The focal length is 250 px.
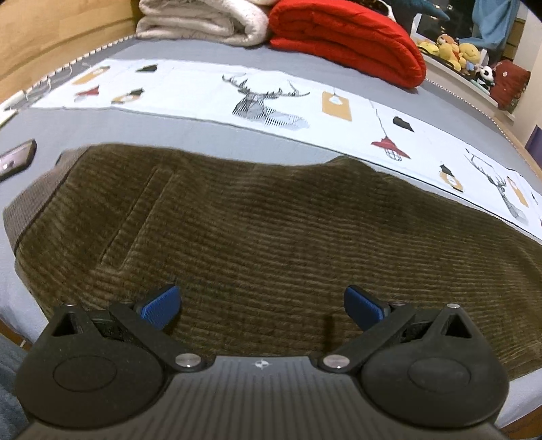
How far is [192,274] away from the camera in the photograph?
172mm

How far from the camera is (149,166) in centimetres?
20.4

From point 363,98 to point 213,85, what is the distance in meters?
0.355

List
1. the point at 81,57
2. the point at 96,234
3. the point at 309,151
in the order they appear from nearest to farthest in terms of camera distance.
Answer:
the point at 96,234 < the point at 309,151 < the point at 81,57

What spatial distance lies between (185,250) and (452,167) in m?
0.513

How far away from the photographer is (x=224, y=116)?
1.160 feet

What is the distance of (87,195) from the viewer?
16.1 cm

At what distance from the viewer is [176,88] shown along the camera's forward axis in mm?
407

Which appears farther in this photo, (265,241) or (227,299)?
(265,241)

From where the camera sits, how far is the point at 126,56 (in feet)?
1.822

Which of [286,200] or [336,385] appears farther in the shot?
[286,200]

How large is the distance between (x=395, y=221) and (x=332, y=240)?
0.085m

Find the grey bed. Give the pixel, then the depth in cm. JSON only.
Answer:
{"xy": [210, 135], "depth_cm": 31.6}

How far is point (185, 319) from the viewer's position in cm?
15.1

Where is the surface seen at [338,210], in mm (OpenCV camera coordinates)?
(73, -15, 237)

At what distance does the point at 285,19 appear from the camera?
24.39 inches

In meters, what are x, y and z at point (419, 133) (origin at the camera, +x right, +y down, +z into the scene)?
(0.355, -0.211, 0.465)

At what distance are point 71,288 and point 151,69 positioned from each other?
0.559 m
